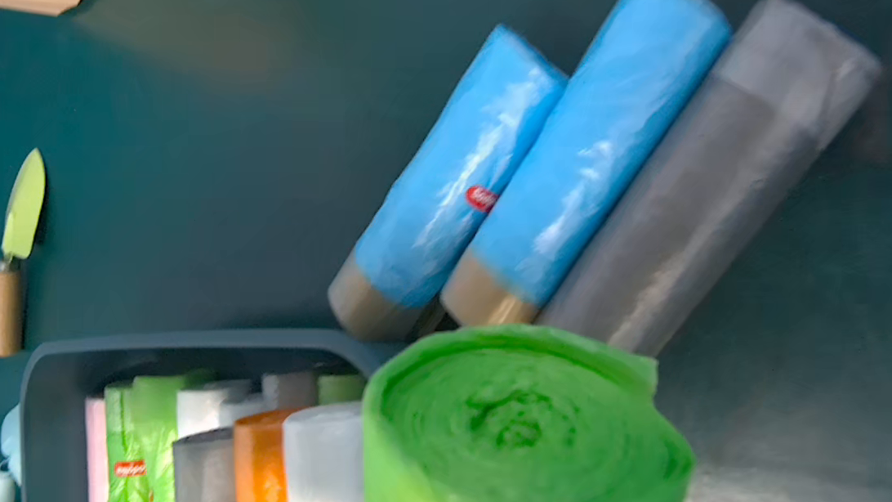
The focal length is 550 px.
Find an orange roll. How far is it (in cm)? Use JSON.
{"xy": [260, 431], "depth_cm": 25.2}
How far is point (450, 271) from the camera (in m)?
0.265
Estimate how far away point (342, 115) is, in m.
0.330
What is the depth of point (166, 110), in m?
0.423
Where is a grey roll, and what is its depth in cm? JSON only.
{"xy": [794, 77], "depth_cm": 17.9}
